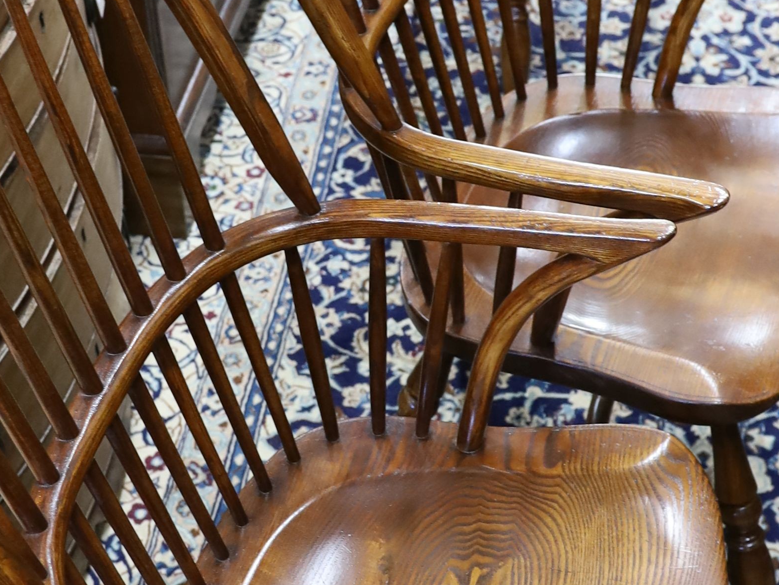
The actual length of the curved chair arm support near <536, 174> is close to 0.3 m.
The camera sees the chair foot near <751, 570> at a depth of 1.9 m.
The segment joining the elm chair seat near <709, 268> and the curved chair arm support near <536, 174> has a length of 0.3 m.
